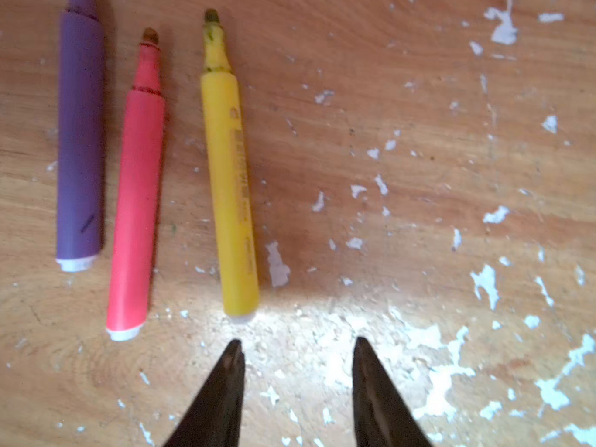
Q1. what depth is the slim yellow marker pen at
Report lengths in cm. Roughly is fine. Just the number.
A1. 12

